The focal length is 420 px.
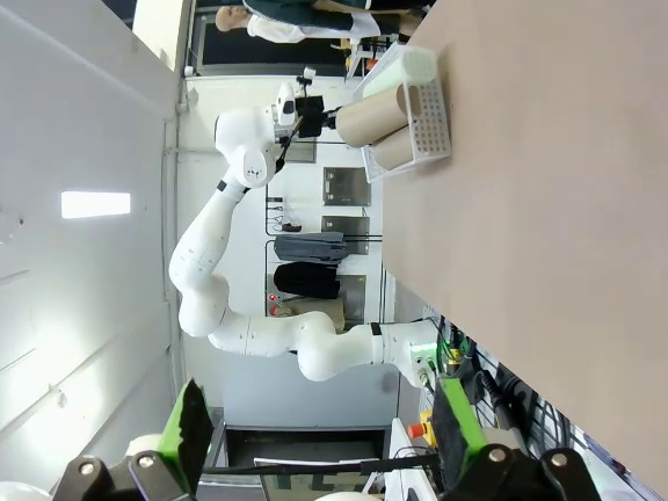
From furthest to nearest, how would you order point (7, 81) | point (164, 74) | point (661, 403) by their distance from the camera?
point (164, 74) → point (7, 81) → point (661, 403)

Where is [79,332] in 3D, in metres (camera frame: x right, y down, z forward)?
(-1.664, 0.522, 2.366)

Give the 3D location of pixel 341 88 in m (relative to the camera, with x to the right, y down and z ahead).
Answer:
(0.080, -1.683, 4.162)

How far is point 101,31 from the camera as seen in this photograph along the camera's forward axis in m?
2.359

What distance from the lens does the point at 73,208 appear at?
233.0 cm

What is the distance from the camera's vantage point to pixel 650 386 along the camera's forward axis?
0.774 feet

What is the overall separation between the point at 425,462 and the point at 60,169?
8.200ft

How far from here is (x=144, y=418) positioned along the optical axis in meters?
3.207

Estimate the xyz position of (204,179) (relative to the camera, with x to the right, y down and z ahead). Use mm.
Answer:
(-1318, -734, 4125)

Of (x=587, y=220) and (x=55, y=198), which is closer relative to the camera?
(x=587, y=220)

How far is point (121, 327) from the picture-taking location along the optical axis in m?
2.941

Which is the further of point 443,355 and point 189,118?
point 189,118

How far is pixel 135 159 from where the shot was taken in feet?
10.409

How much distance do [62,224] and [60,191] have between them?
0.200 m

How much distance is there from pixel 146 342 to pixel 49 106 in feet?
7.146

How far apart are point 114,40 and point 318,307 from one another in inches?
122.84

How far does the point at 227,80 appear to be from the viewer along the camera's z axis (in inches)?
159.57

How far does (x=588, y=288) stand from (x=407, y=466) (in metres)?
0.587

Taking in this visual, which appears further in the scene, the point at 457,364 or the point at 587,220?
the point at 457,364

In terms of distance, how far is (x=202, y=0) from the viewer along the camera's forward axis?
392.0cm

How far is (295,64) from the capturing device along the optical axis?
4.095 m

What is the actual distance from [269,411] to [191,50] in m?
3.864

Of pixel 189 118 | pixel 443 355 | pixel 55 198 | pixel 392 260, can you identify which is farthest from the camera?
pixel 189 118
